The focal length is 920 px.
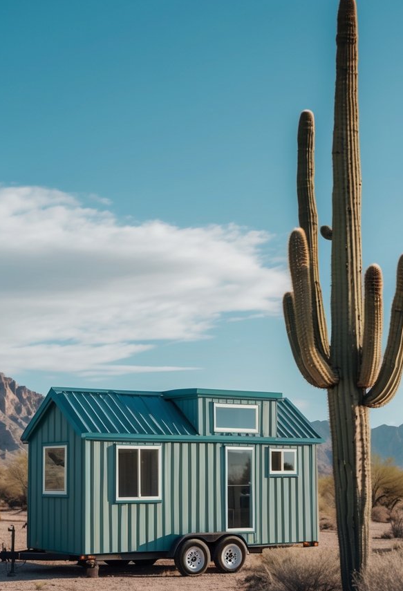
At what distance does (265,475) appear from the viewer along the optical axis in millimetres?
19787

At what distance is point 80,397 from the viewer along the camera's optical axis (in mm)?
18532

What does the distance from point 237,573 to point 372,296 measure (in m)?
9.10

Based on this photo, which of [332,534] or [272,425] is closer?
[272,425]

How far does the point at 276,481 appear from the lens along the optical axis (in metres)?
20.0

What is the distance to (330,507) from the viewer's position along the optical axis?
3514 cm

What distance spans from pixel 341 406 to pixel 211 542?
8161 millimetres

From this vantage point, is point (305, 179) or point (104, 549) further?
point (104, 549)

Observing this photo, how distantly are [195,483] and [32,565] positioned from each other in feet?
12.9

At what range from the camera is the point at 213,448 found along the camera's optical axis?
19226 millimetres

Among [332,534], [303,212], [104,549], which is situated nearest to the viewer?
[303,212]

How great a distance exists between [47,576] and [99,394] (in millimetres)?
3738

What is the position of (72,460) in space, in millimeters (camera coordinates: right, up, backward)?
(-2464, -3149, -17595)

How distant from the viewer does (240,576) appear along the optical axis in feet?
56.7

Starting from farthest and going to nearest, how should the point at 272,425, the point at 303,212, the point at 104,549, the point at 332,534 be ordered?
the point at 332,534
the point at 272,425
the point at 104,549
the point at 303,212

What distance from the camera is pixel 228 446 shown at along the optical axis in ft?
63.6

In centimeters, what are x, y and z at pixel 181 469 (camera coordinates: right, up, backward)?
(-40, -350, -1862)

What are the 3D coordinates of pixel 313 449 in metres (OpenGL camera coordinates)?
(2.56, -3.52, -21.27)

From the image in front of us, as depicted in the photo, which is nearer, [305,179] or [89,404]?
[305,179]

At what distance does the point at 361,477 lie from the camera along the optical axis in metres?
11.0

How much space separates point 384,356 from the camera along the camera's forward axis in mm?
11164

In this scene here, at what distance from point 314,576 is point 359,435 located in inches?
72.7

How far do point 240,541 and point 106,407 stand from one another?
375 cm
